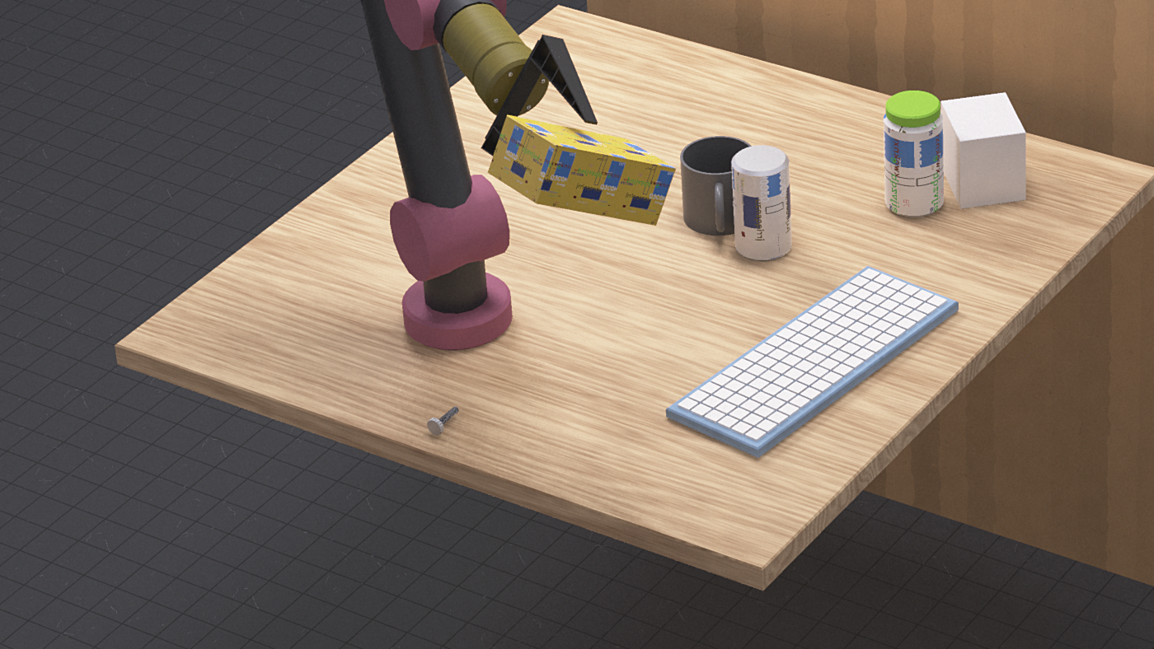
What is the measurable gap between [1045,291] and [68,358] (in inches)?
70.21

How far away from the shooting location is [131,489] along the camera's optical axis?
17.815 feet

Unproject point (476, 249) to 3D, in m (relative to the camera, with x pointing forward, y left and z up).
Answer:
(4.381, 0.112, 0.083)

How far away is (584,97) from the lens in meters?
4.050

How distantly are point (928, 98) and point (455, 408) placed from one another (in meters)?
0.694

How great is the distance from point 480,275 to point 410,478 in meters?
1.037

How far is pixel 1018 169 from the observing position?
4594mm

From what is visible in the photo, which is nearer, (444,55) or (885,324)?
(885,324)

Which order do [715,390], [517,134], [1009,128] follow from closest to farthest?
[517,134] → [715,390] → [1009,128]

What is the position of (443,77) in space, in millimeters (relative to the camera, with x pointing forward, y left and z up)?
(4342, 147, 274)

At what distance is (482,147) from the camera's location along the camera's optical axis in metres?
4.146

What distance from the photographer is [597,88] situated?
490.0cm

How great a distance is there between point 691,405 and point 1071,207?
600 millimetres

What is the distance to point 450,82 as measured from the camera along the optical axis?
632.2 cm

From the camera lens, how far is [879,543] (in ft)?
17.134

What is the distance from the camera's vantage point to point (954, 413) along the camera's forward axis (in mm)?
5157

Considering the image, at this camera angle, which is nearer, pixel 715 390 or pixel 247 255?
pixel 715 390
